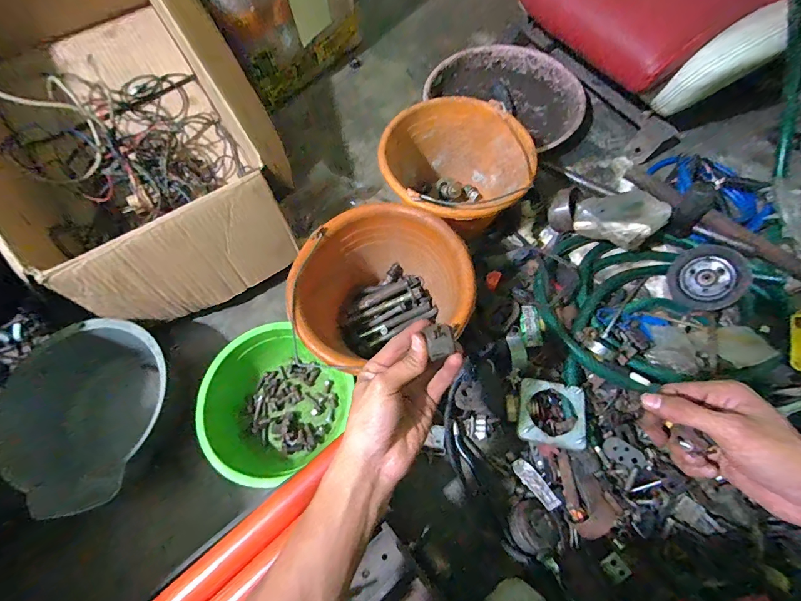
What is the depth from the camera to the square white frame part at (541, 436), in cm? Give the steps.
Edge pixels: (552, 382), (552, 446)
Real size across the view ~ 9.0 cm
Size in pixels = 446 - 382 = 64 px
Focal length ~ 380 px
Distance from the camera = focal length * real size / size in pixels = 380 * 9.0 / 64 = 53.4 cm
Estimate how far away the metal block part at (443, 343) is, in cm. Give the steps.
Edge pixels: (431, 323), (446, 358)
Real size across the view ~ 3.0 cm
Size in pixels = sqrt((446 - 431)**2 + (358 - 323)**2) = 38 px
Distance from the camera = focal length * real size / size in pixels = 380 * 3.0 / 38 = 30.0 cm
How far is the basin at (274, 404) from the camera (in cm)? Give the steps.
Edge pixels: (209, 463), (316, 358)
Real size across the view ~ 22.9 cm
Size in pixels = sqrt((316 - 209)**2 + (463 - 358)**2) = 150 px
Distance from the camera = focal length * real size / size in pixels = 380 * 22.9 / 150 = 58.0 cm
